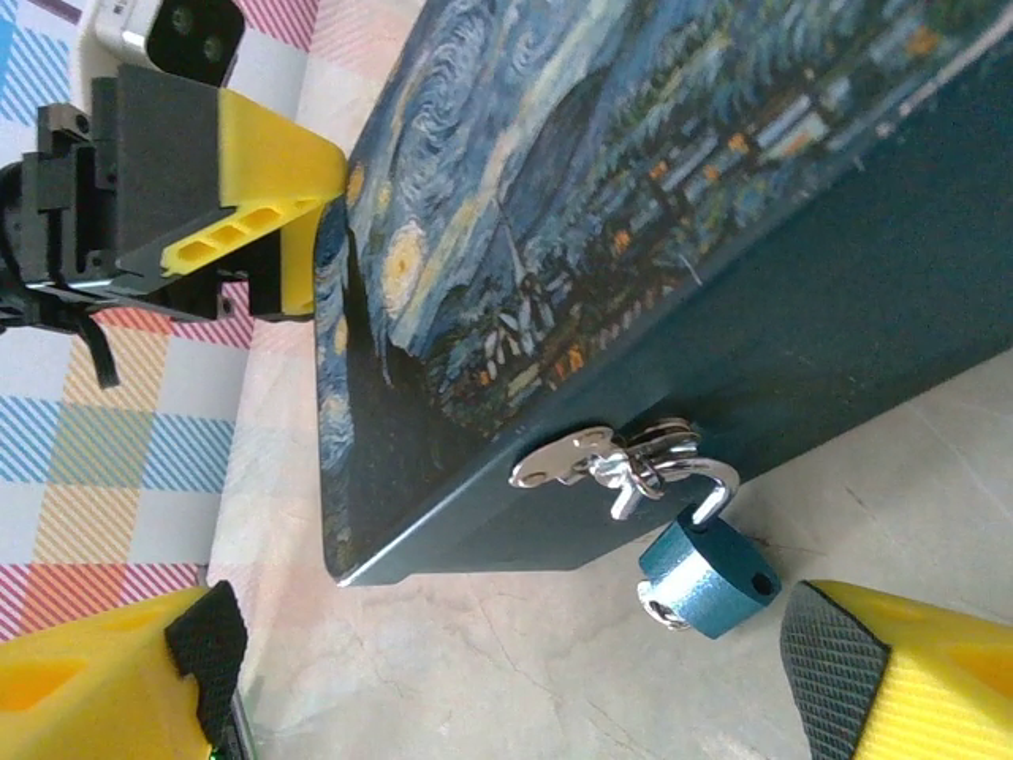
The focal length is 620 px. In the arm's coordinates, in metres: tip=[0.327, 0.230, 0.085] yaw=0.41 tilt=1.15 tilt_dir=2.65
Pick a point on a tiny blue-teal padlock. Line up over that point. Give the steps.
Tiny blue-teal padlock: pixel (705, 572)
Where the gripper would land: (750, 611)
Offset right in the picture ≈ -0.006 m
Offset up in the picture ≈ 0.008 m
Picture right, in the arm's axes = (cos(yaw), sin(yaw)) = (cos(0.41), sin(0.41)) = (0.917, 0.399)
Picture up, in the arm's axes = (-sin(yaw), cos(yaw)) = (-0.399, 0.917)
Move = offset right · picture right + offset up · picture up = -0.006 · (0.917, 0.399) + 0.008 · (-0.399, 0.917) = (-0.009, 0.005) m
Goal = tip + move = (0.327, 0.230) + (-0.009, 0.005) = (0.318, 0.235) m
Length of the move = √((-0.009)² + 0.005²) = 0.010 m
Lined up before moving (within 0.02 m)? 0.010 < 0.02, so yes
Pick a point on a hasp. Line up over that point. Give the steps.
Hasp: pixel (611, 455)
Where the gripper would land: (750, 611)
Offset right in the picture ≈ 0.007 m (as if seen from straight overhead; perspective puts the point's pixel left of the landing spot)
Offset up in the picture ≈ 0.026 m
Picture right, in the arm's axes = (cos(yaw), sin(yaw)) = (cos(0.41), sin(0.41)) = (0.917, 0.399)
Picture up, in the arm's axes = (-sin(yaw), cos(yaw)) = (-0.399, 0.917)
Move = offset right · picture right + offset up · picture up = 0.007 · (0.917, 0.399) + 0.026 · (-0.399, 0.917) = (-0.004, 0.027) m
Goal = tip + move = (0.327, 0.230) + (-0.004, 0.027) = (0.323, 0.257) m
Length of the move = √((-0.004)² + 0.027²) = 0.027 m
Lined up before moving (within 0.02 m)? 0.027 ≥ 0.02, so no
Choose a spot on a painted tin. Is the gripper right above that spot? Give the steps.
Painted tin: pixel (633, 174)
Where the gripper would land: (750, 611)
Offset right in the picture ≈ 0.034 m (as if seen from straight overhead; perspective puts the point's pixel left of the landing spot)
Offset up in the picture ≈ 0.057 m
Picture right, in the arm's axes = (cos(yaw), sin(yaw)) = (cos(0.41), sin(0.41)) = (0.917, 0.399)
Picture up, in the arm's axes = (-sin(yaw), cos(yaw)) = (-0.399, 0.917)
Move = offset right · picture right + offset up · picture up = 0.034 · (0.917, 0.399) + 0.057 · (-0.399, 0.917) = (0.008, 0.066) m
Goal = tip + move = (0.327, 0.230) + (0.008, 0.066) = (0.335, 0.296) m
Length of the move = √(0.008² + 0.066²) = 0.066 m
Lined up (within 0.02 m)? 0.066 ≥ 0.02, so no
